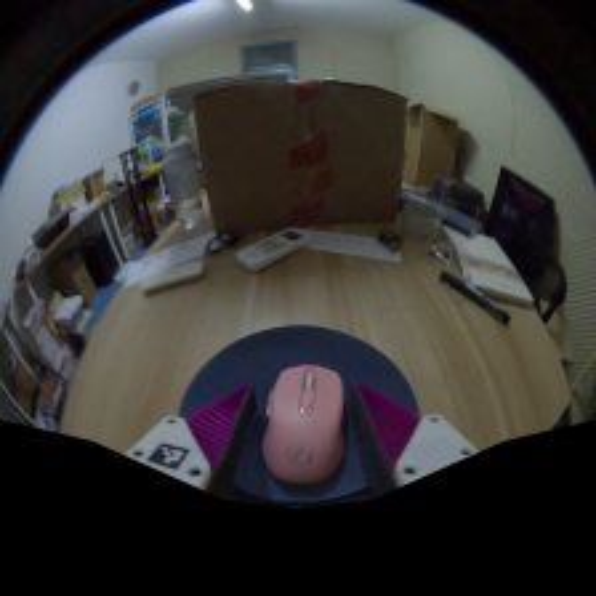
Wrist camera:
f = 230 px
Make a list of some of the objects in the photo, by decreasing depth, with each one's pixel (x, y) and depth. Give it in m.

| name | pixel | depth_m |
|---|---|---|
| cardboard box | [432, 137] | 1.367 |
| white paper sheet | [195, 248] | 0.438 |
| white paper sheet | [320, 240] | 0.426 |
| clear plastic bottle | [179, 166] | 0.419 |
| white remote control | [283, 243] | 0.392 |
| cardboard box | [272, 155] | 0.362 |
| white remote control | [187, 270] | 0.356 |
| black pen | [445, 278] | 0.320 |
| dark round mouse pad | [256, 360] | 0.237 |
| pink computer mouse | [304, 408] | 0.160 |

